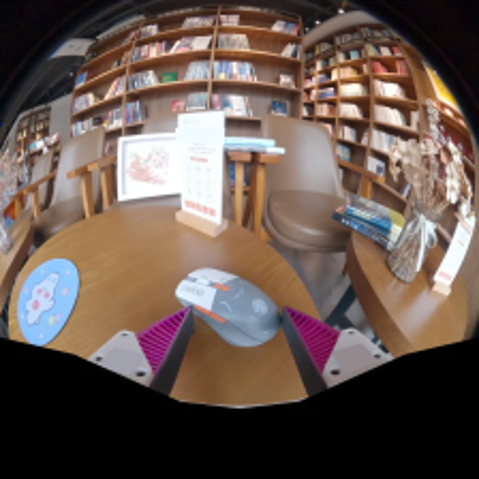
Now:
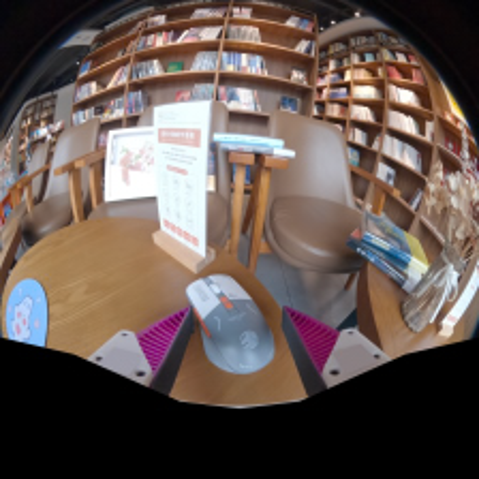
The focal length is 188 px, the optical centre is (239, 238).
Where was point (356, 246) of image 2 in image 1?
[340, 218]
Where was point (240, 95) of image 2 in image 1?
[232, 101]
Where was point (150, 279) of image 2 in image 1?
[178, 242]
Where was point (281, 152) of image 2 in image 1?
[273, 150]
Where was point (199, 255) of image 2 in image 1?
[216, 223]
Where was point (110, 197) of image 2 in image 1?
[122, 197]
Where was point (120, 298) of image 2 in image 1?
[154, 257]
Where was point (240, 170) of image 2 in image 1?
[239, 167]
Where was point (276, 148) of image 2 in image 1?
[269, 147]
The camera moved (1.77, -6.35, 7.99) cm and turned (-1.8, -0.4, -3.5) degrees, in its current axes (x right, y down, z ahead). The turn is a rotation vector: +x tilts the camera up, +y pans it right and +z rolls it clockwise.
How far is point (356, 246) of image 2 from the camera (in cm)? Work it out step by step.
In image 1: (340, 218)
Lens distortion: too large to triangulate
Depth by eye: about 32.9 cm
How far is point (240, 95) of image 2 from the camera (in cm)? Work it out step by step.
In image 1: (232, 101)
Lens distortion: too large to triangulate
Depth by eye: about 124.8 cm
